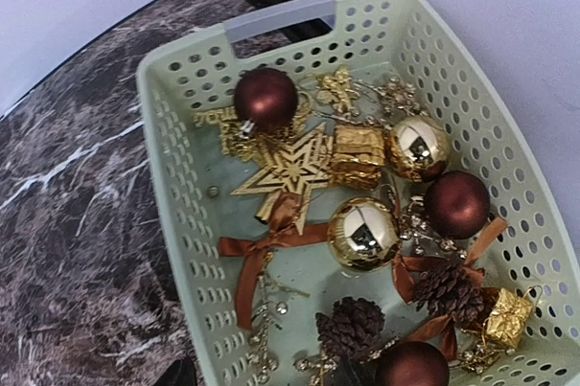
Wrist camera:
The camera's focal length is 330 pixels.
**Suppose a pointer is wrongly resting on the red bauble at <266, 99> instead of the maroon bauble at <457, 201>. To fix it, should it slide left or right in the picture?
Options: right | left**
right

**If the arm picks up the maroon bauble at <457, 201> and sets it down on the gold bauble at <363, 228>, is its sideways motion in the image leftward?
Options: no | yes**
yes

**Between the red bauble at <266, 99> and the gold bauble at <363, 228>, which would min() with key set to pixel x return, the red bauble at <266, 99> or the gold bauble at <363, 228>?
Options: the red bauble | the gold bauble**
the red bauble

